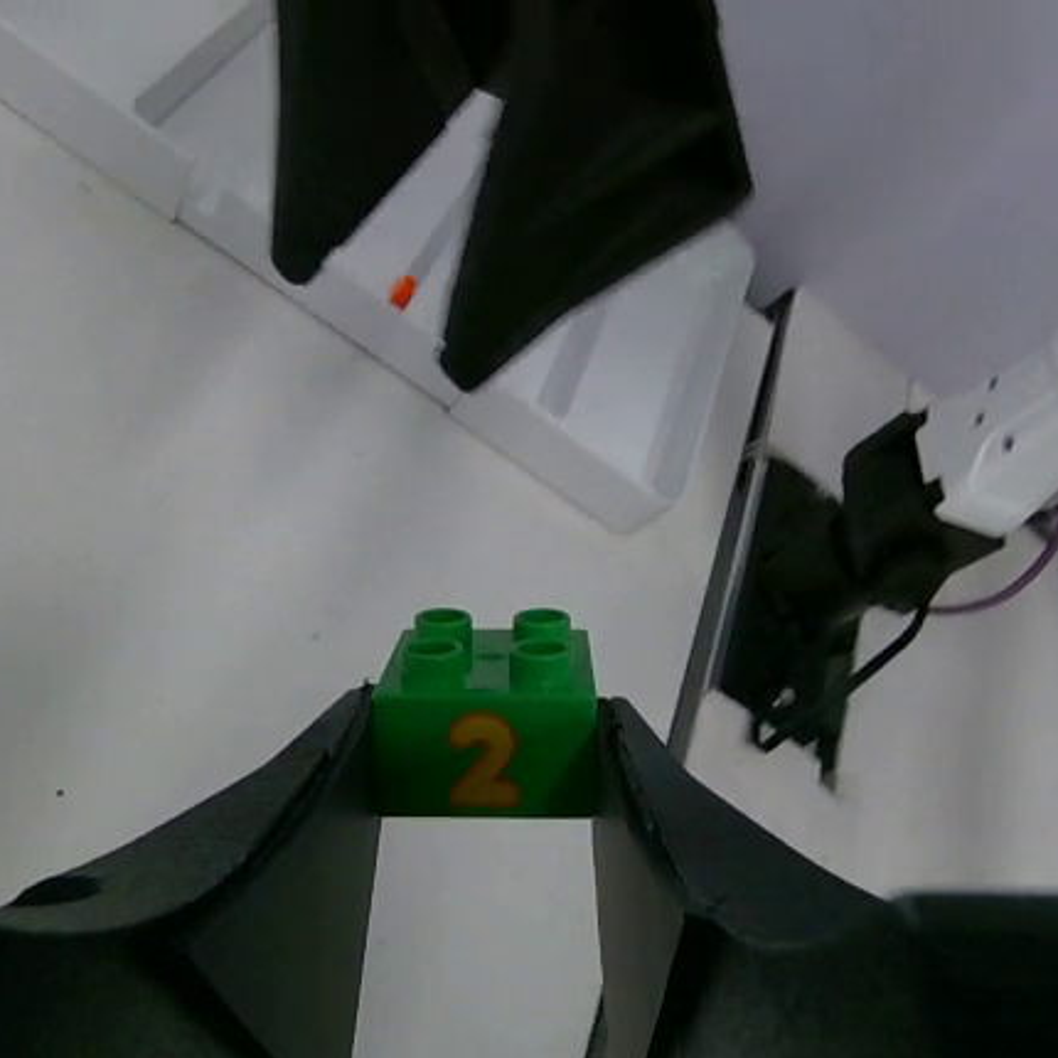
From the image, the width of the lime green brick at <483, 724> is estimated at 3.0 centimetres.
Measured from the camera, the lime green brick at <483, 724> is 13.2 centimetres away.
